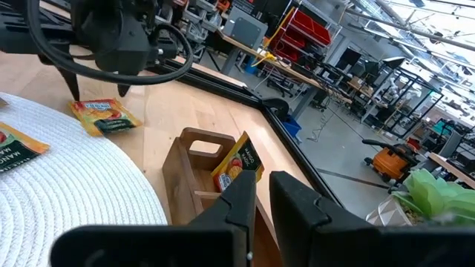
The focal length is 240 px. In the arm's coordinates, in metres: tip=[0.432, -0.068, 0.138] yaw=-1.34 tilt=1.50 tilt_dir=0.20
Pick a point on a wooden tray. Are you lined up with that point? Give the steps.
Wooden tray: at (194, 202)
Going straight down, the gripper lands: below the picture
Gap right in the picture ~ -0.010 m
Gap up in the picture ~ 0.076 m
Picture right, in the arm's axes = (cos(yaw), sin(yaw)) = (cos(-1.34), sin(-1.34)) = (0.229, -0.973)
Picture up, in the arm's axes = (-sin(yaw), cos(yaw)) = (0.973, 0.229)
Move = gap right * picture right + gap up * picture up = -0.010 * (0.229, -0.973) + 0.076 * (0.973, 0.229) = (0.072, 0.027) m
New position = tip + move = (0.432, -0.068) + (0.072, 0.027) = (0.504, -0.041) m
Length of the move = sqrt(0.072**2 + 0.027**2) = 0.077 m
Lined up (within 0.02 m)? 0.077 >= 0.02, so no
